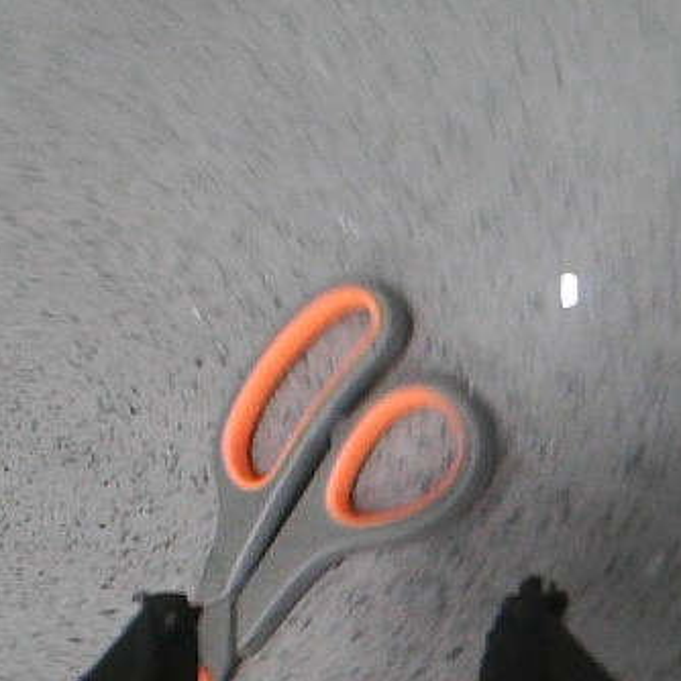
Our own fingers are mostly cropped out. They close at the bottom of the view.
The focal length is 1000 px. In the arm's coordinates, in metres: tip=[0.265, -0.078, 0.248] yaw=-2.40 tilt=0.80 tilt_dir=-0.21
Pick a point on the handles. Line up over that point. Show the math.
Handles: at (355, 435)
Spot straight below the gripper: (625, 670)
Error right in the picture ≈ -0.066 m
Error up in the picture ≈ 0.057 m
Picture right, in the arm's axes = (cos(yaw), sin(yaw)) = (cos(-2.40), sin(-2.40)) = (-0.737, -0.675)
Picture up, in the arm's axes = (-sin(yaw), cos(yaw)) = (0.675, -0.737)
Move = error right × picture right + error up × picture up = -0.066 × (-0.737, -0.675) + 0.057 × (0.675, -0.737) = (0.087, 0.003) m
Target = tip + move = (0.265, -0.078) + (0.087, 0.003) = (0.352, -0.075) m
Distance to move = √(0.087² + 0.003²) = 0.087 m
Lined up to begin with (within 0.02 m)? 0.087 ≥ 0.02, so no
